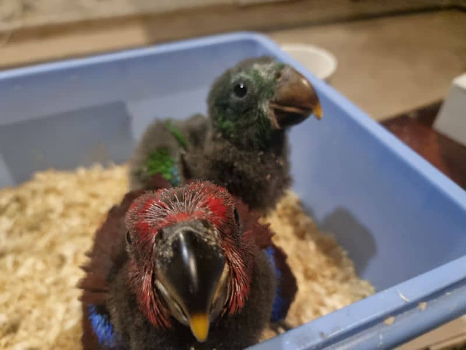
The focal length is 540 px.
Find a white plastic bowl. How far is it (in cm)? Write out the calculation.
Location: (313, 59)
Opposite edges: (284, 44), (334, 70)
Apparent size = sqrt((334 - 284)^2 + (70 - 44)^2) = 56 px
Real size ≈ 4.0 cm
Depth = focal length * real size / apparent size = 540 * 4.0 / 56 = 38.6 cm
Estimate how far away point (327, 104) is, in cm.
29.7
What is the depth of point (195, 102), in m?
0.363
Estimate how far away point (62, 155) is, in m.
0.347
